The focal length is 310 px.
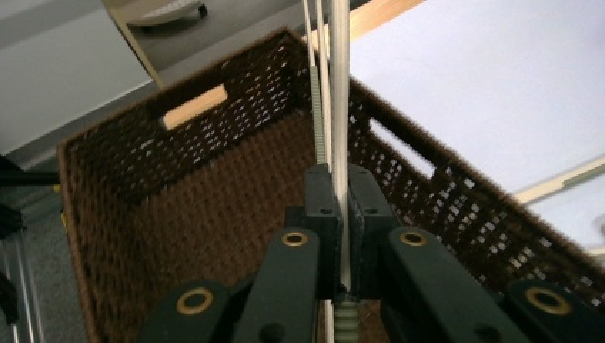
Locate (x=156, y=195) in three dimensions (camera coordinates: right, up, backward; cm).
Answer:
(-18.1, -2.9, -38.0)

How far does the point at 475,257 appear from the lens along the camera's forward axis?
26.3 centimetres

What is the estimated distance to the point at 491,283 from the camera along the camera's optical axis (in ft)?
0.862

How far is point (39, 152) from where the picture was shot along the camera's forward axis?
1.261 m

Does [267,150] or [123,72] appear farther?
[123,72]

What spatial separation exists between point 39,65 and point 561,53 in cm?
145.5

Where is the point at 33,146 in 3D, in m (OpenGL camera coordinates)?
(-1.085, 0.101, -1.236)

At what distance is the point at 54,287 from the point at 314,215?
129.6 cm

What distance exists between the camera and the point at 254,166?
384mm

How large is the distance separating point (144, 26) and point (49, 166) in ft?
3.175

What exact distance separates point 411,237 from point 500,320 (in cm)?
2.7

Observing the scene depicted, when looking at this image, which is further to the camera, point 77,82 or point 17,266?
point 77,82

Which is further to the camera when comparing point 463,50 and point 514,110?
point 463,50

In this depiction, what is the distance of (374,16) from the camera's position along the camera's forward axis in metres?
0.565

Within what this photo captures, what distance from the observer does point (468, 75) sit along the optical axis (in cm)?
43.7

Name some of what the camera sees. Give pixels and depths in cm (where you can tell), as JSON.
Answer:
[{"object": "brown wicker basket", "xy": [177, 207], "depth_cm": 36.7}, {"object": "thin bar", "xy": [341, 143]}]

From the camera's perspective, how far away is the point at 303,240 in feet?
0.241

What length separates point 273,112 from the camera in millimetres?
414
